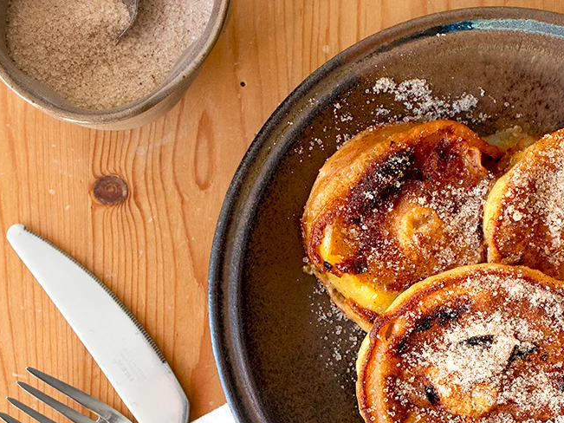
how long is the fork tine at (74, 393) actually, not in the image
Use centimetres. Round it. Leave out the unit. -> 4
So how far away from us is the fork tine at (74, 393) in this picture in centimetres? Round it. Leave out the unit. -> 50
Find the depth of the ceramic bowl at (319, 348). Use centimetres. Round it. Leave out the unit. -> 49
